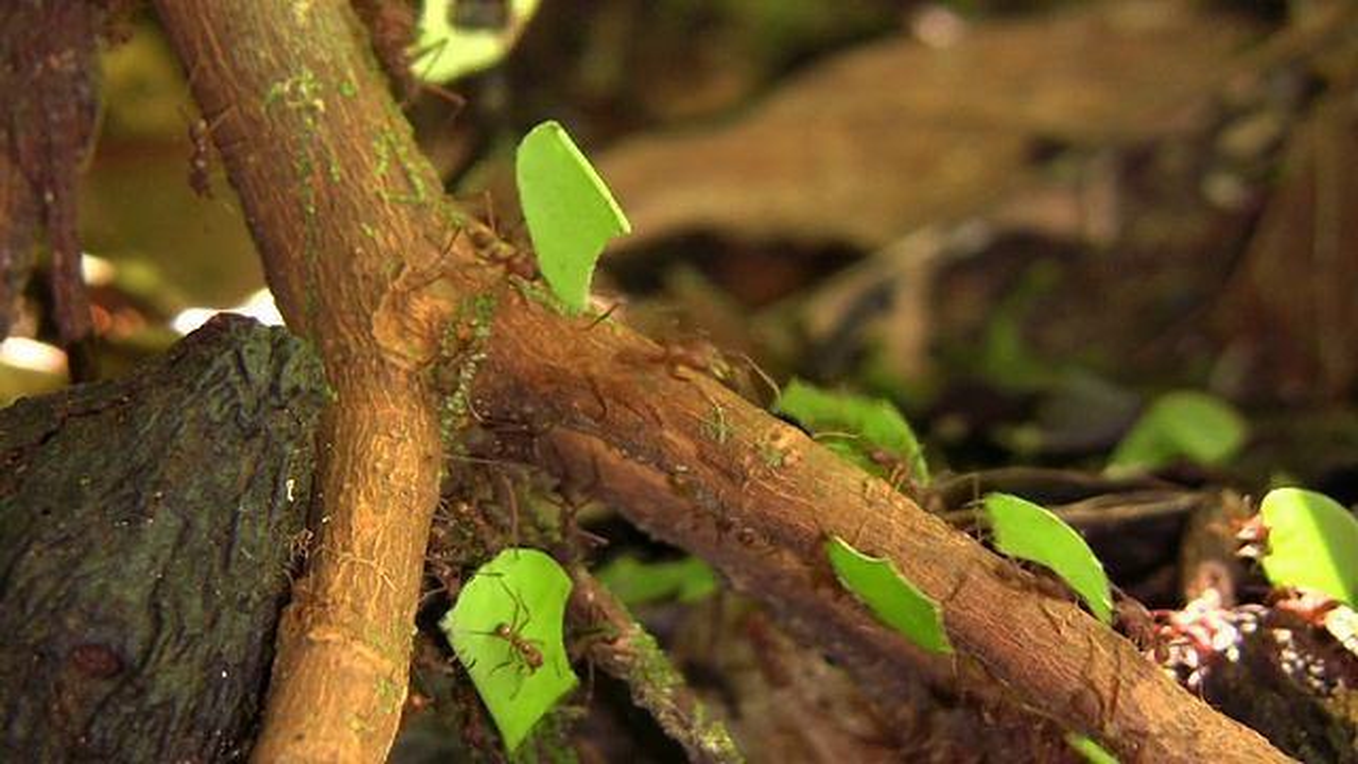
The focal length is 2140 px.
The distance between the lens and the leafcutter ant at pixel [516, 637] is 164 millimeters.
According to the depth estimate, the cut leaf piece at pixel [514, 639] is 164 millimeters from the camera.
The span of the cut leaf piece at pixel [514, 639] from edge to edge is 9 millimeters.
